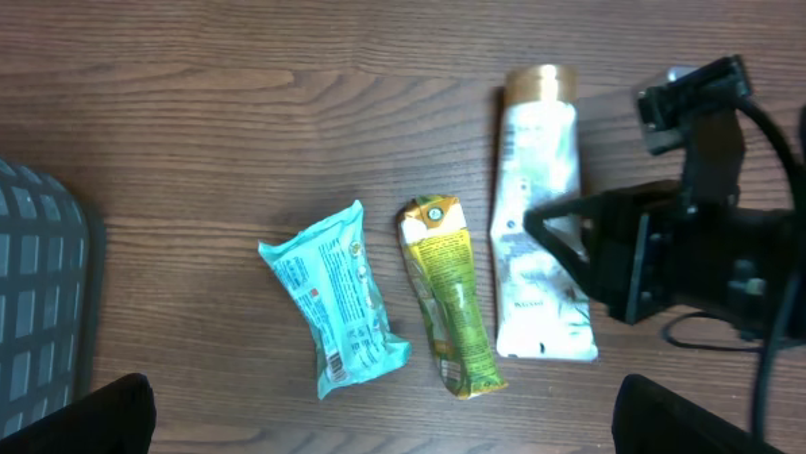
Scanning this image right to left, as in Arabic, would you reach the grey basket at <20, 258> after or before the centre? After.
If this photo were printed mirror-reversed across a two-page spread, which page would the grey basket at <20, 258> be on, right or left? Right.
